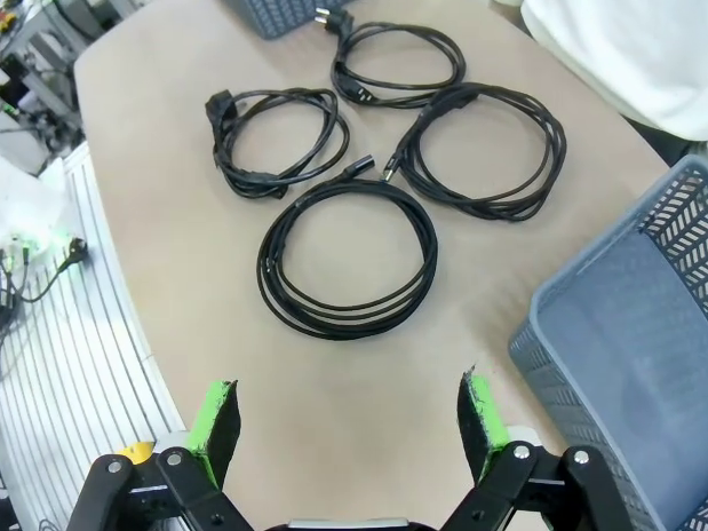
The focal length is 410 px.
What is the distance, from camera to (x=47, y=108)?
1651mm

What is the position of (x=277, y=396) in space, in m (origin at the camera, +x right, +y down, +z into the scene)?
(-0.071, 0.122, 0.367)

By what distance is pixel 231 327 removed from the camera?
396 mm

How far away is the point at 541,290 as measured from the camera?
0.234m

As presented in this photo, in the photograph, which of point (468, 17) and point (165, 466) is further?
point (468, 17)

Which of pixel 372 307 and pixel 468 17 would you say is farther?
pixel 468 17

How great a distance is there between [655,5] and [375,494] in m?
0.554

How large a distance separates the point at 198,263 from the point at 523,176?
0.355 meters

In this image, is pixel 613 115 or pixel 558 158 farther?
pixel 613 115

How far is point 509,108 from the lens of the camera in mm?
426

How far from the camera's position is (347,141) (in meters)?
0.434

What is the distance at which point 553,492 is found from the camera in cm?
8.4

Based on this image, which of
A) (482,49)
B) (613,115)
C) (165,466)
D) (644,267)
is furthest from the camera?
(482,49)

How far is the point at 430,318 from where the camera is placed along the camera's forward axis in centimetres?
36.8

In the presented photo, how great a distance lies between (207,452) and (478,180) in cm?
37.5

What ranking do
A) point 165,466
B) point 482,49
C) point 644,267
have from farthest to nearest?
point 482,49, point 644,267, point 165,466

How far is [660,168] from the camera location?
0.373 meters

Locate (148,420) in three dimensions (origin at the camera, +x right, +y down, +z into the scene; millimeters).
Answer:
(-303, 227, 528)

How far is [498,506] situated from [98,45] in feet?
3.012

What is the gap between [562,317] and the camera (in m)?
0.344

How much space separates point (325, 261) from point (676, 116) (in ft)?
1.409

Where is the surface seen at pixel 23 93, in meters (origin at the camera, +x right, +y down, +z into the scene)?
(-1.682, -0.887, 1.489)

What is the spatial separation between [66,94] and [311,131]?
1.984 meters
